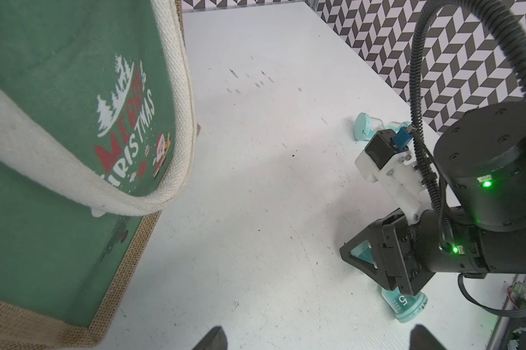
Give the along-axis distance from the fingertip plane to the canvas bag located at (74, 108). Answer in inches. Digits only.
Answer: 2.4
how far is the canvas bag off the gripper centerline, left or right? Answer in inches. Digits only. Use signs: + is right.
Answer: -4.3
In the hand cam, gripper up or down to aim squarely at the canvas bag?
Answer: up
